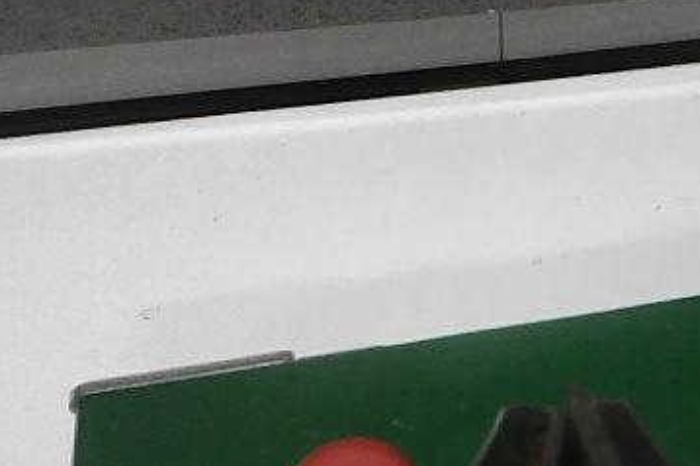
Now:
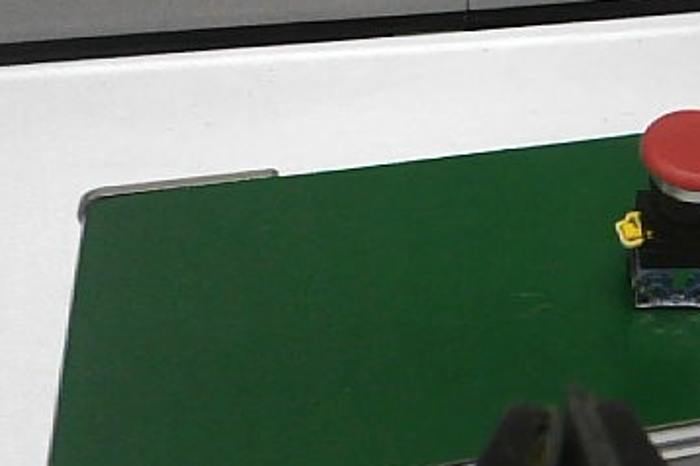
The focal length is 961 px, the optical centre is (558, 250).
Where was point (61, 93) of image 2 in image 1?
[50, 178]
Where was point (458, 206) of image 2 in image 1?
[498, 402]
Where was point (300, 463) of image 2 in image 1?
out of view
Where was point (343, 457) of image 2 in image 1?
out of view
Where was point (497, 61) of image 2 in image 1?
[536, 127]
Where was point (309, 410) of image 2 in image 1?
out of view
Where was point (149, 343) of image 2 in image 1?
out of view
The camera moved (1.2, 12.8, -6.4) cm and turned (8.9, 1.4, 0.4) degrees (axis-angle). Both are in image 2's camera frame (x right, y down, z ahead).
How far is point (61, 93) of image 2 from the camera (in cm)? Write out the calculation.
Match in image 1: (50, 178)
Lens distortion: small
With the camera's turn undone = (50, 178) rotated by (-8.9, -1.4, -0.4) degrees = (19, 331)
Disparity in y = 331 − 93 = 238 px
Pixels from centre = 331 − 250 = 81 px
Depth = (focal length × move down − pixels from centre × move ahead) ÷ disparity = (961 × 12.8 − 81 × (-6.4)) ÷ 238 = (12300.8 − (-518.4)) ÷ 238 = 12819.2 ÷ 238 = 53.9 cm
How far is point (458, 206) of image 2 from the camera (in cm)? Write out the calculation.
Match in image 1: (498, 402)
Lens distortion: small
With the camera's turn undone = (498, 402) rotated by (-8.9, -1.4, -0.4) degrees = (473, 561)
Disparity in y = 561 − 206 = 355 px
Pixels from centre = 561 − 250 = 311 px
Depth = (focal length × move down − pixels from centre × move ahead) ÷ disparity = (961 × 12.8 − 311 × (-6.4)) ÷ 355 = (12300.8 − (-1990.4)) ÷ 355 = 14291.2 ÷ 355 = 40.3 cm
